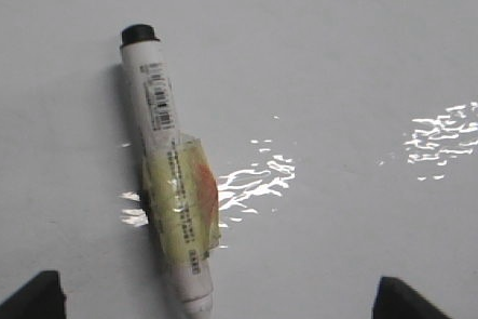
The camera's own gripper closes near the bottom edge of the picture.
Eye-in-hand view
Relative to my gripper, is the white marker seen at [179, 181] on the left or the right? Left.
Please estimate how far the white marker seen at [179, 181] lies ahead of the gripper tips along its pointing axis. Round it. About 3 inches.
